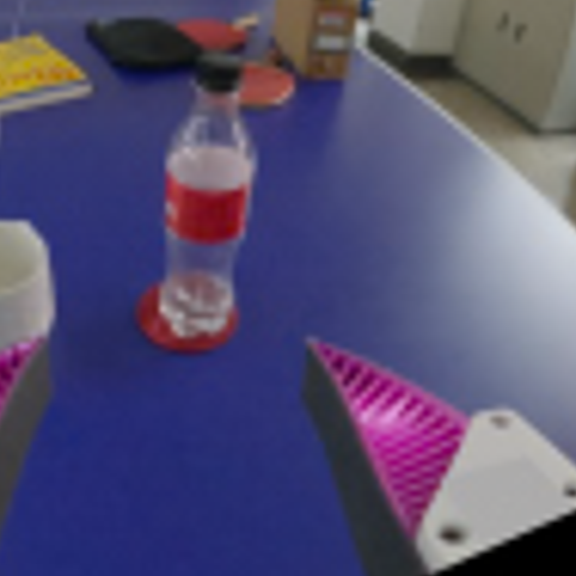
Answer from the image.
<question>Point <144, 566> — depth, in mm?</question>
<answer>315 millimetres</answer>
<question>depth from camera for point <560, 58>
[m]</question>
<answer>2.516 metres</answer>
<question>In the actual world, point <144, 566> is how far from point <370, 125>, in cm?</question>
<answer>71.9 centimetres</answer>
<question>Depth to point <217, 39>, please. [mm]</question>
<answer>970 millimetres</answer>
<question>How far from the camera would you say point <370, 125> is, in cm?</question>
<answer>83.2 centimetres</answer>
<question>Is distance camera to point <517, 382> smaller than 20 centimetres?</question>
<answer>no</answer>
